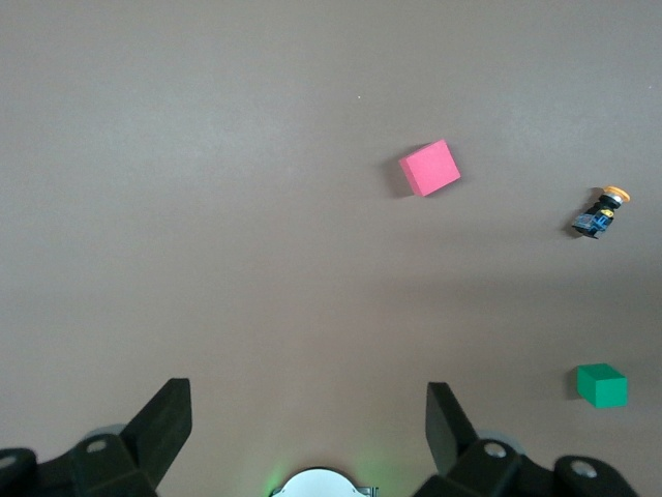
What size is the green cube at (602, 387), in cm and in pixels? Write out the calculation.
Real size ≈ 7.1 cm
Endpoints: (602, 363), (602, 407)
Size in pixels = 407 − 363 = 44 px
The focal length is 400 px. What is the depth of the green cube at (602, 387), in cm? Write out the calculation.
Distance from the camera = focal length × real size ÷ size in pixels = 400 × 7.1 ÷ 44 = 64.5 cm
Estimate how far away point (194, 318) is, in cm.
66.8
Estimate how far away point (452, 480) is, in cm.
8.8
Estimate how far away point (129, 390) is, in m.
0.69
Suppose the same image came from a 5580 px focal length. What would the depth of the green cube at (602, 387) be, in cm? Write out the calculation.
Distance from the camera = focal length × real size ÷ size in pixels = 5580 × 7.1 ÷ 44 = 900.4 cm
